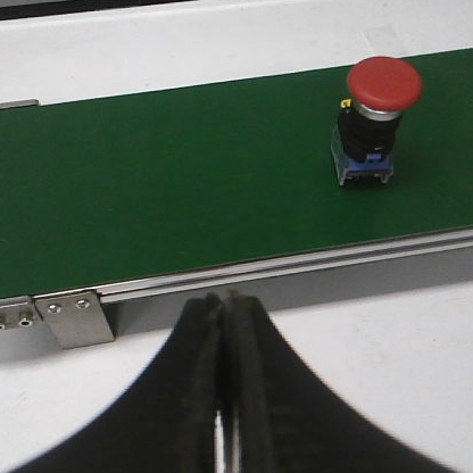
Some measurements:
Prompt: In the real world, how wide is the red button seen at (x=383, y=83)?
[A] 3.6 cm [B] 5.4 cm
Response: A

